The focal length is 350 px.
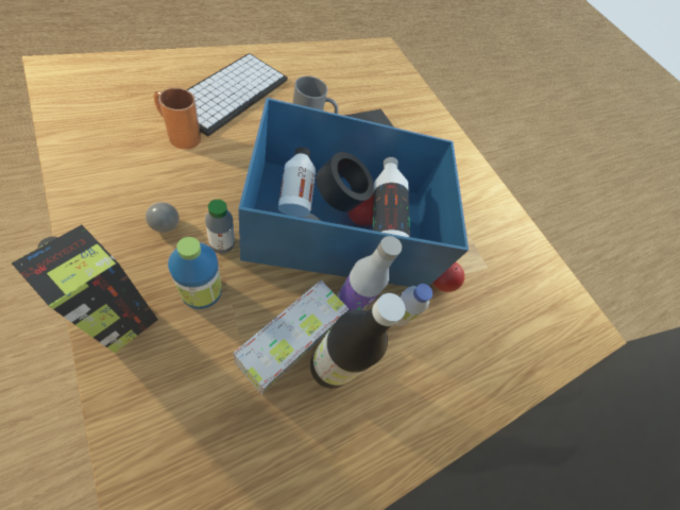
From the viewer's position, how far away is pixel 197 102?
2.671 ft

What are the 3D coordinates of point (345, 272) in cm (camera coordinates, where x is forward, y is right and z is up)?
(68.6, 1.1, -3.4)

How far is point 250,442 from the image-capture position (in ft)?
1.745

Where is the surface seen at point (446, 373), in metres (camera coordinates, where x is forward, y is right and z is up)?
(0.656, 0.201, -0.223)

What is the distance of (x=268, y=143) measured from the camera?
0.745m

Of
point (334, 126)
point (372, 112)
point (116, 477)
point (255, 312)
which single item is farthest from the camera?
point (372, 112)

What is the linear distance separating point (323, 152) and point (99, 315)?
20.08 inches

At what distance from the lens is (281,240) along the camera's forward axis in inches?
23.46

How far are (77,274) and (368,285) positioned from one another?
14.48 inches

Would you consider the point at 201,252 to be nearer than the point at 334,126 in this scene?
Yes

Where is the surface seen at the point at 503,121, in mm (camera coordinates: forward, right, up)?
(2396, 1119, 915)

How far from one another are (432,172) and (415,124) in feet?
0.899

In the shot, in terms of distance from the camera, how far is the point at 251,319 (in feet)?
2.036

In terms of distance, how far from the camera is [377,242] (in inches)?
22.98

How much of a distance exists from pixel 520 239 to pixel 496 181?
0.605 feet

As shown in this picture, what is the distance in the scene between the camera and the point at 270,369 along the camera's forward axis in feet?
1.699

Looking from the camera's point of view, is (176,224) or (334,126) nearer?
(176,224)

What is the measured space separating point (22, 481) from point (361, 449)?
1.091 meters

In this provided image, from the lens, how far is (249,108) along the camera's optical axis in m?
0.866

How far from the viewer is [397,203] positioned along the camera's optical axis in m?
0.646

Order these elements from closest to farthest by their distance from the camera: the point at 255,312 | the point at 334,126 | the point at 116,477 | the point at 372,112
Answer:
the point at 116,477
the point at 255,312
the point at 334,126
the point at 372,112

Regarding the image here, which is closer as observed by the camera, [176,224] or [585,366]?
[176,224]

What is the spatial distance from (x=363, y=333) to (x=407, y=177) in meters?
0.506
